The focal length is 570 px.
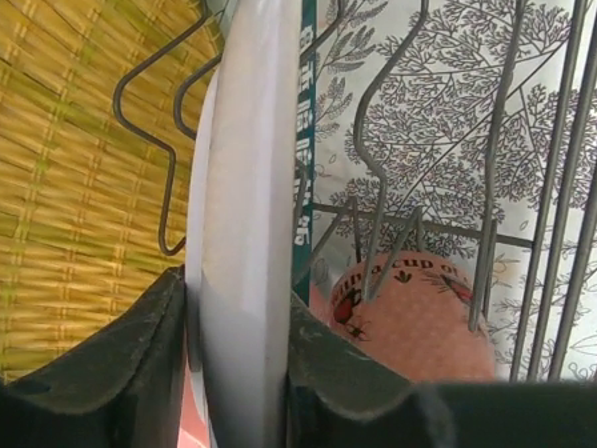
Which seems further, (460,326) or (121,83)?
(460,326)

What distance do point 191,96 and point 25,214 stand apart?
88 millimetres

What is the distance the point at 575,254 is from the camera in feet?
0.864

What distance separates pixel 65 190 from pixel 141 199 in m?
0.042

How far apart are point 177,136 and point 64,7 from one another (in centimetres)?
7.7

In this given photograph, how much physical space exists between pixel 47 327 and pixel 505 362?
236mm

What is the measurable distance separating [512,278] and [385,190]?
73 millimetres

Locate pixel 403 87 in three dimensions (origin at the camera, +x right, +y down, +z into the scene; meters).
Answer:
(0.043, -0.058, 0.246)

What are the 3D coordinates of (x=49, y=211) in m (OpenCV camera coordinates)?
(-0.090, -0.005, 0.198)

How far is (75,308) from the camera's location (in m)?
0.218

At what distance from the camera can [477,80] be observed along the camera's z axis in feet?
0.760

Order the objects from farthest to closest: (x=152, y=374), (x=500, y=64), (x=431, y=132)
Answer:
(x=431, y=132) → (x=500, y=64) → (x=152, y=374)

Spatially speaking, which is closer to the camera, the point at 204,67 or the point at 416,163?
the point at 204,67

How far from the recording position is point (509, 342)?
31.2 centimetres

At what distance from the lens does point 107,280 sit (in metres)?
0.233

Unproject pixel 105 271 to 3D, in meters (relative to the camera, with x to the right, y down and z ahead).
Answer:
(-0.081, 0.020, 0.232)

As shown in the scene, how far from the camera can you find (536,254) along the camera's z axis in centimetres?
24.4

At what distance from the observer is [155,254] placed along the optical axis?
10.07 inches

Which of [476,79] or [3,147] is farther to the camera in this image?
[476,79]

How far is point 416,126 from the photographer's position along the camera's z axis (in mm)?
255

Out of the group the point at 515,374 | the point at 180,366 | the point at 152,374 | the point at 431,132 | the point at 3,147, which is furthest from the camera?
the point at 515,374

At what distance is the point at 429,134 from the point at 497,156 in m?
0.029

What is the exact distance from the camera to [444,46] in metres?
0.229
